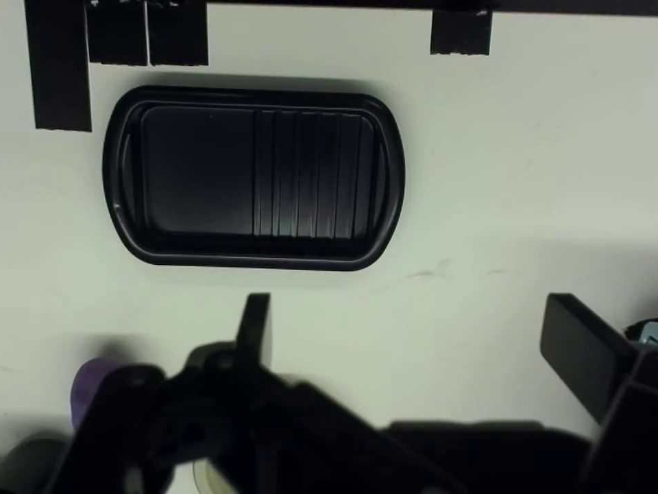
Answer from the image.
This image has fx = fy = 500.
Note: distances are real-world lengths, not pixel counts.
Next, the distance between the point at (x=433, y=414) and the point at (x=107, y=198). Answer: 15.2 inches.
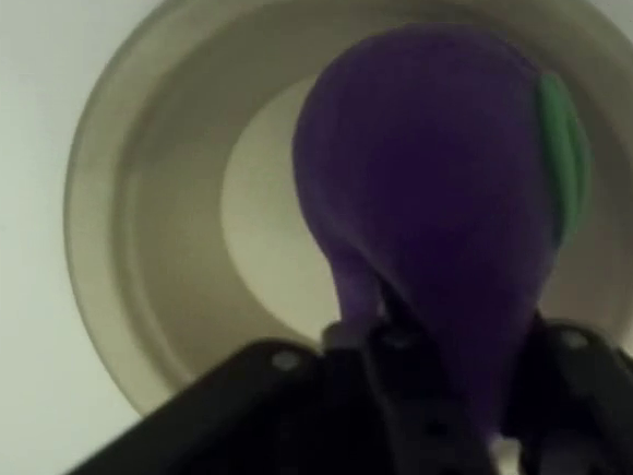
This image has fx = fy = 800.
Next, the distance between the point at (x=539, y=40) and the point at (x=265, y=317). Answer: 4.5 inches.
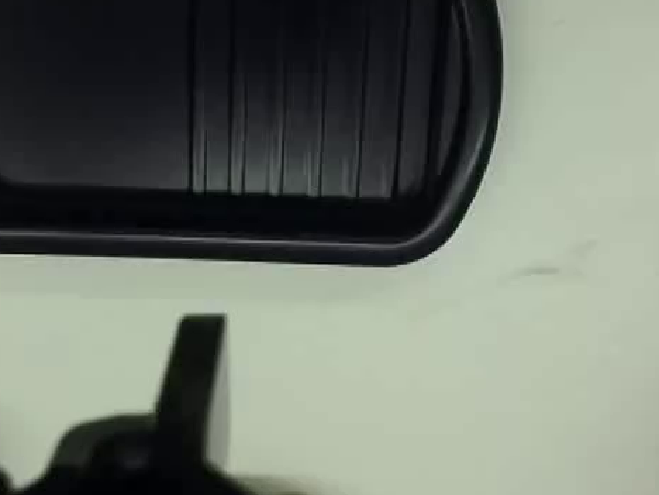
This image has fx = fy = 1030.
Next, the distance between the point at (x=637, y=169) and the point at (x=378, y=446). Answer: 7.2 inches.
